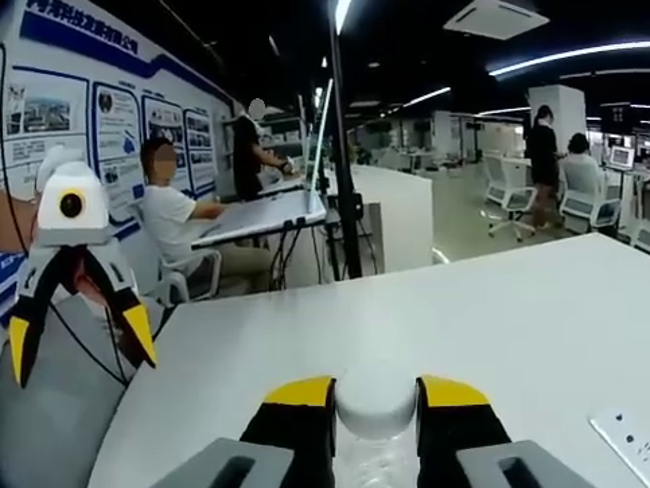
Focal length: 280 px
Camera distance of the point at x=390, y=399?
9.1 centimeters
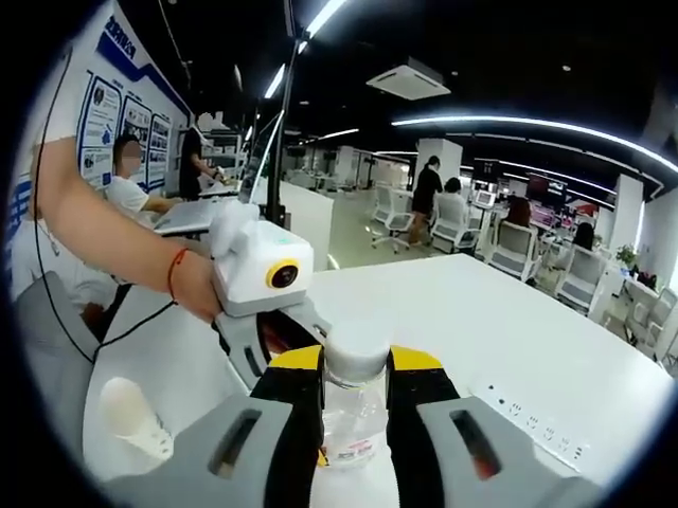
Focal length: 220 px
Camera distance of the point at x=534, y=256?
165.5 centimeters
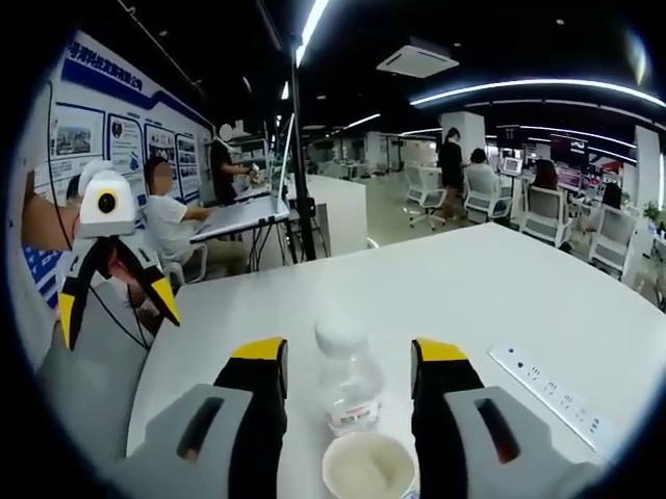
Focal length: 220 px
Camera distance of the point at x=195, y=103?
286.4 centimeters
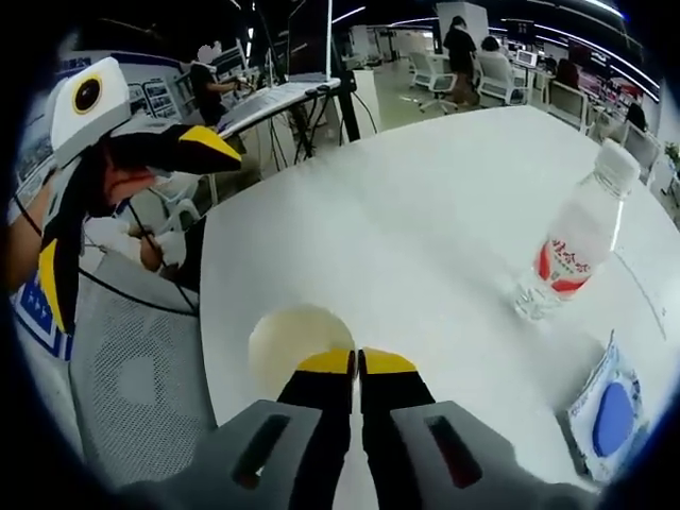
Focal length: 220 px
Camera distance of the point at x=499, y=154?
34.5 centimeters
